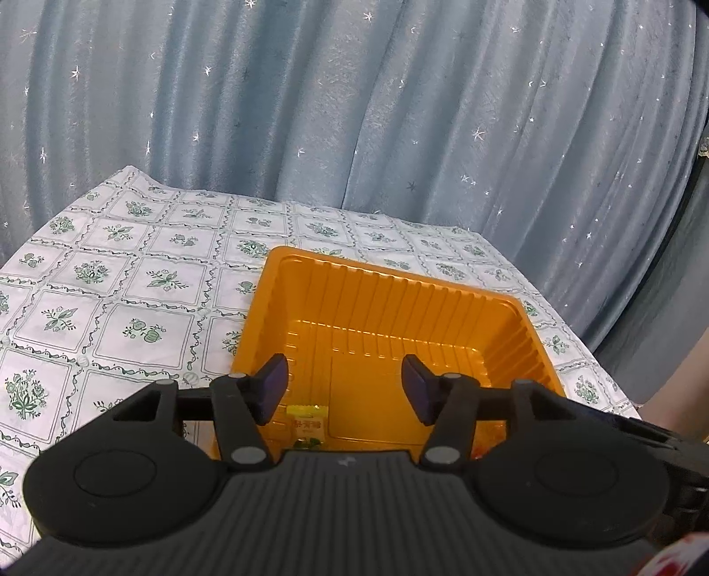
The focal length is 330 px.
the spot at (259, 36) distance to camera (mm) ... 460
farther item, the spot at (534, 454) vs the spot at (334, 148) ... spot at (334, 148)
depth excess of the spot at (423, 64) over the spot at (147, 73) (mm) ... 109
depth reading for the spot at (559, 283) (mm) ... 1045
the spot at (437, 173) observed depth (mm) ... 663
